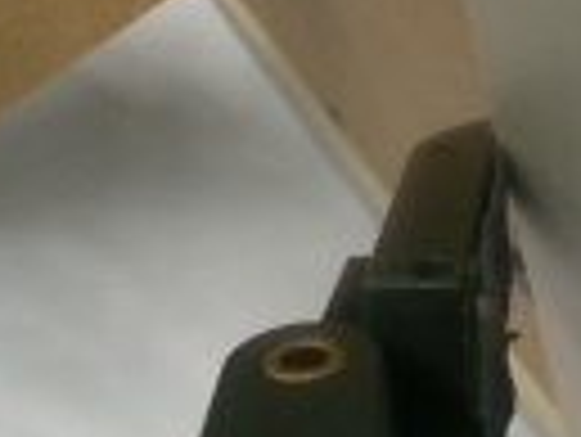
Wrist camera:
- How far back from point [470, 177] is point [6, 290] along the optical axis in cm? Number only.
= 17.9
- Which is at less depth: point [240, 168] or point [38, 20]?
= point [38, 20]
- Please tell me the depth of point [299, 123] as seen from the camera. Answer in cm. Number only.
= 27.5
- How far would I have to move to get from point [470, 177] to point [353, 173] in a straight line in cm? Number only.
= 16.6
